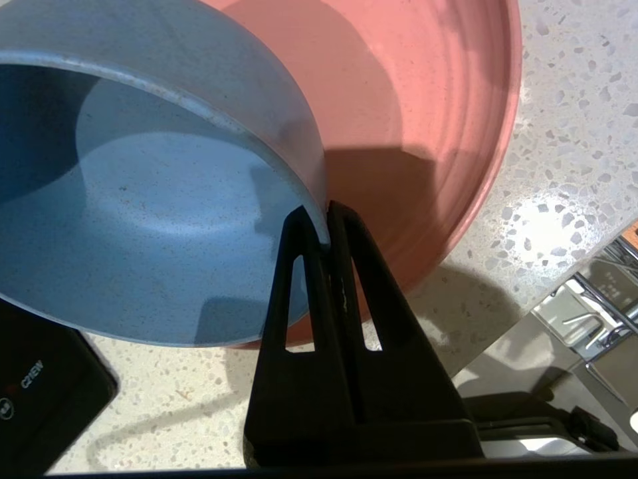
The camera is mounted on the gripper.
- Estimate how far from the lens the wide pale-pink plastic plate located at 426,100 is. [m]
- 0.169 m
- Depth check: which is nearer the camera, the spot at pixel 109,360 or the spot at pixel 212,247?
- the spot at pixel 212,247
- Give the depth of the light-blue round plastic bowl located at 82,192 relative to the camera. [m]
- 0.161 m
